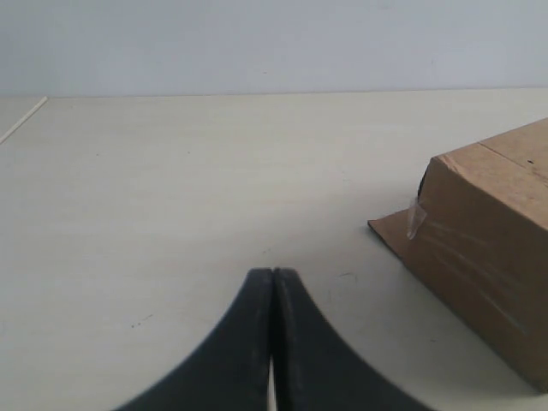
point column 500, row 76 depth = 662 mm
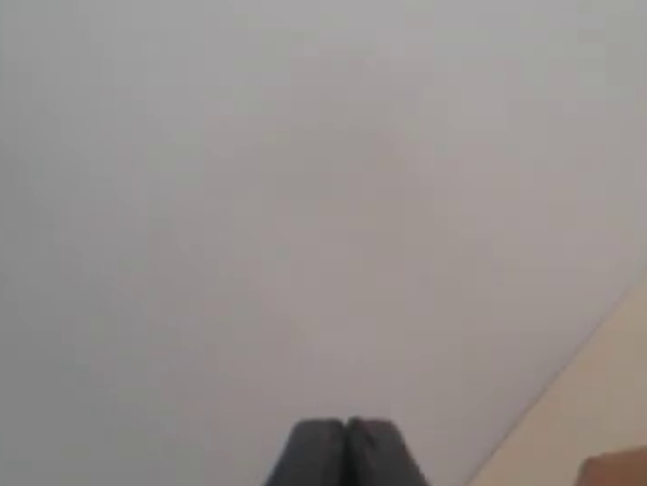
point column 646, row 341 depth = 800 mm
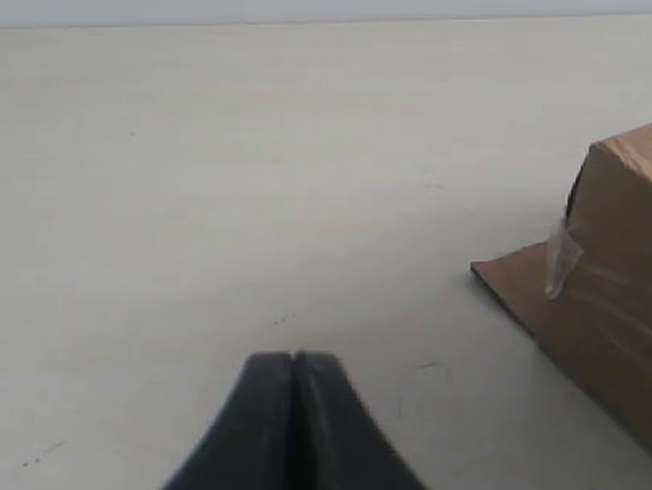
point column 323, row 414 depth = 97 mm
